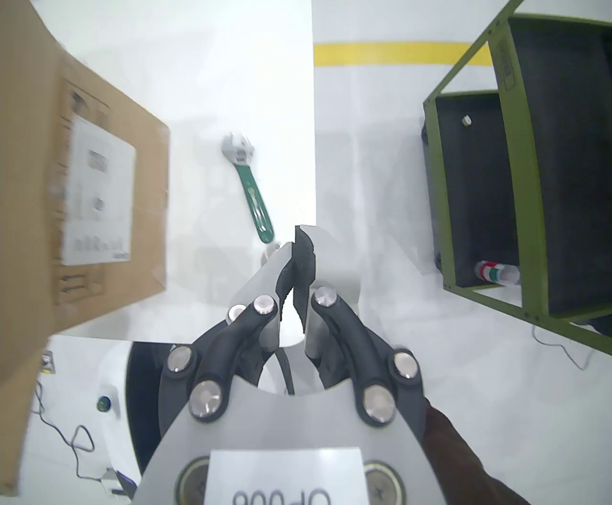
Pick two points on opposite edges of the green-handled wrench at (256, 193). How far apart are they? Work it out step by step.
Physical span ≈ 14.8 cm
Endpoints: (230, 133), (274, 233)
Apparent span = √((274 − 230)² + (233 − 133)²) = 109 px
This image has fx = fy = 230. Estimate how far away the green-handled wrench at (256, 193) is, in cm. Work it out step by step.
Distance from the camera = focal length × physical span ÷ apparent span = 230 × 14.8 ÷ 109 = 31.2 cm
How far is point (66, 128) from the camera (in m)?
0.176
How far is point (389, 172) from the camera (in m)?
0.884
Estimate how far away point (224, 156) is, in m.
0.314
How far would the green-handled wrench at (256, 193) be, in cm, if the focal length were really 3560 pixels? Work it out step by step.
Distance from the camera = focal length × physical span ÷ apparent span = 3560 × 14.8 ÷ 109 = 483.4 cm
